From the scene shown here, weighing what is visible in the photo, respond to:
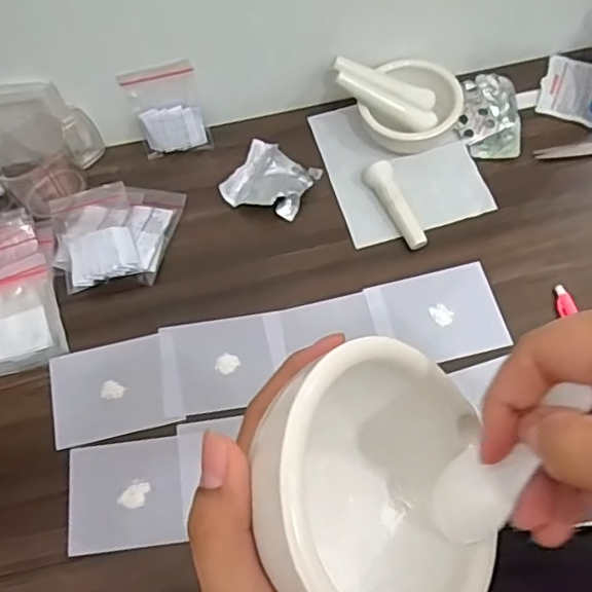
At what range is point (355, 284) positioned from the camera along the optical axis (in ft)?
1.89

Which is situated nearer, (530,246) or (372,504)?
(372,504)

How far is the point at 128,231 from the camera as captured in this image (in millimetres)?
588

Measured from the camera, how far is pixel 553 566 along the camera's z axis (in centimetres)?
32.4

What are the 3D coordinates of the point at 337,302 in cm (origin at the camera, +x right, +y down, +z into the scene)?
(3.8, 0.6, 57.0)

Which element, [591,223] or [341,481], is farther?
[591,223]

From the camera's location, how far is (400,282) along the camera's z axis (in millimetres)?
574

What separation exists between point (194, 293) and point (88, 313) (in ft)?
0.32

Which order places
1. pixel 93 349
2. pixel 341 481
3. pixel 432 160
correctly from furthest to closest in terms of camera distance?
pixel 432 160, pixel 93 349, pixel 341 481

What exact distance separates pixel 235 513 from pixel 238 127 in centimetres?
54.7

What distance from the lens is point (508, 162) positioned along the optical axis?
618 mm

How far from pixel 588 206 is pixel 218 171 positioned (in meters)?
0.36

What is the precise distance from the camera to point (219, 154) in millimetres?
648

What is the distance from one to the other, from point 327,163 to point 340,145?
0.086 feet

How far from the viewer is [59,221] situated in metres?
0.61

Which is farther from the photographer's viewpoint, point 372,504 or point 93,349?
point 93,349

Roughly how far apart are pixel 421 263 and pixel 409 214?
0.05m

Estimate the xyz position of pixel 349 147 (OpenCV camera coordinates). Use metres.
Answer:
(0.055, -0.151, 0.638)

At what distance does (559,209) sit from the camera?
0.59 m

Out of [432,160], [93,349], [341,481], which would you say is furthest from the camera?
[432,160]

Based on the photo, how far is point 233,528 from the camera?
18.5 centimetres

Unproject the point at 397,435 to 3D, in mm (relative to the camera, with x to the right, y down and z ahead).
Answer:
(40, 56, 251)
